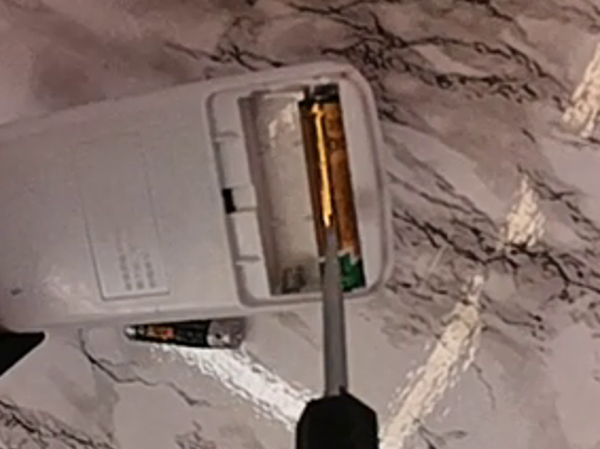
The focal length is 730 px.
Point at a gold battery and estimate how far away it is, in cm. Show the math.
Pixel: (323, 123)
Opposite edges: (318, 88), (344, 287)
Size in the image = √((344 − 318)² + (287 − 88)²) = 201 px
True size ≈ 4.4 cm
Distance from the camera = focal length × true size ÷ size in the image = 730 × 4.4 ÷ 201 = 16.0 cm
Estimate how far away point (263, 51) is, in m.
0.224
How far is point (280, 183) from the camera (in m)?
0.162
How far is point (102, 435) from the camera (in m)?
0.274
